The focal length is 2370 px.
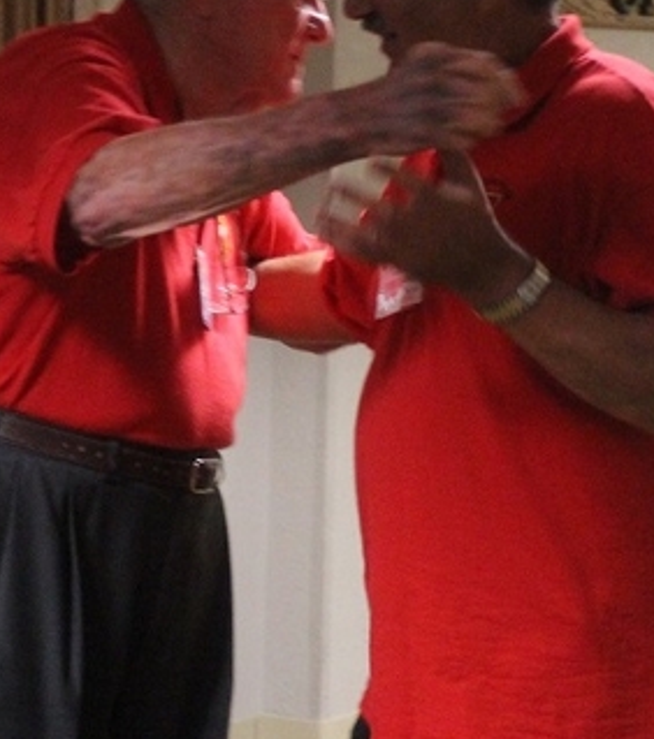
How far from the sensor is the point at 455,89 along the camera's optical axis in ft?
6.38

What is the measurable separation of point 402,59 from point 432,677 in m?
0.59

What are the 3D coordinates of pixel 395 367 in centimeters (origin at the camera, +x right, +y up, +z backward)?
(7, 0, -233)

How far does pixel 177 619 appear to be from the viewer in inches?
98.4

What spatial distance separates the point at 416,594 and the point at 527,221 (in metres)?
0.38

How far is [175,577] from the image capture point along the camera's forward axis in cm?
248

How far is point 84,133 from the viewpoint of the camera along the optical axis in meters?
2.13

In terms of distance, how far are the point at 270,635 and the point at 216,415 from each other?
2.61 m

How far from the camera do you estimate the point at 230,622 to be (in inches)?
103

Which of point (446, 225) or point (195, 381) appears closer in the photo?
point (446, 225)

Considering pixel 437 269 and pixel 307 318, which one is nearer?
pixel 437 269

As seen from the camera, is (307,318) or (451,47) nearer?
(451,47)

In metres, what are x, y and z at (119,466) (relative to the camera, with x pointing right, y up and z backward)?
(-0.21, -0.10, -2.39)

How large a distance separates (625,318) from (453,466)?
24 centimetres

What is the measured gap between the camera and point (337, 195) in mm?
2123

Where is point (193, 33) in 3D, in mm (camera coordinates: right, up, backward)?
(-135, 341, -2404)

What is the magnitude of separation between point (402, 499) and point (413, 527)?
1.2 inches

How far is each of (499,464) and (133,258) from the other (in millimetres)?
427

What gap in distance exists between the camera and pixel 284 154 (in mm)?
2017

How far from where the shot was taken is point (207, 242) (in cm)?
254

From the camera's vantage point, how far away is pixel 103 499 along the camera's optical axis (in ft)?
7.83
